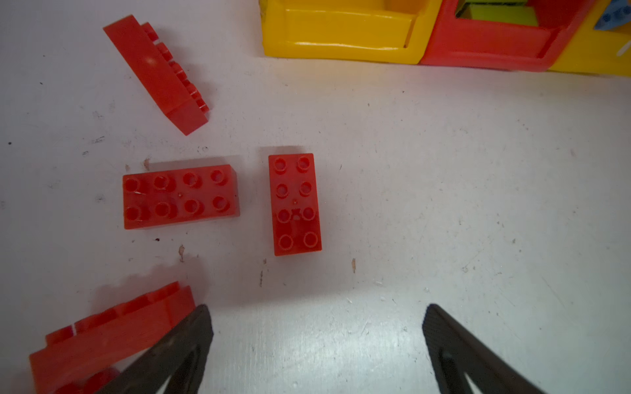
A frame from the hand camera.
With pixel rows counted downward from the top edge, which has the larger row number, the studs-up red brick at 165,197 or the red lego at 148,56? The studs-up red brick
If this image were split down the middle into two tiles, which tile would lack the red lego at 148,56, right or left? Right
